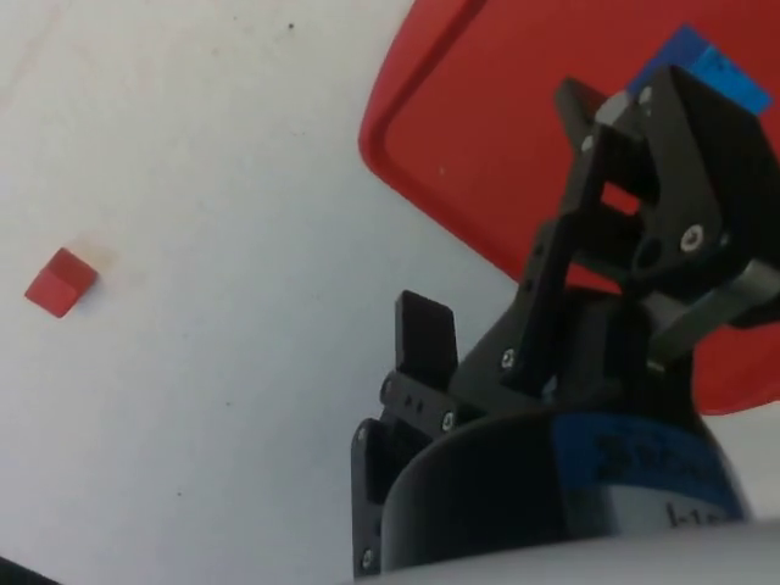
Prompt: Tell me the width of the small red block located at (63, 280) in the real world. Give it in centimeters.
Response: I'd put it at 4.0 centimeters.

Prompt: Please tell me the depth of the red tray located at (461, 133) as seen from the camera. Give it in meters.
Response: Estimated at 0.458 meters.

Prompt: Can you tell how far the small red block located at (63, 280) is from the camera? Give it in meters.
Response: 0.490 meters or so.

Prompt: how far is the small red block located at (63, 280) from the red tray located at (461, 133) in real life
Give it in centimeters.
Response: Around 27.5 centimeters, point to point.

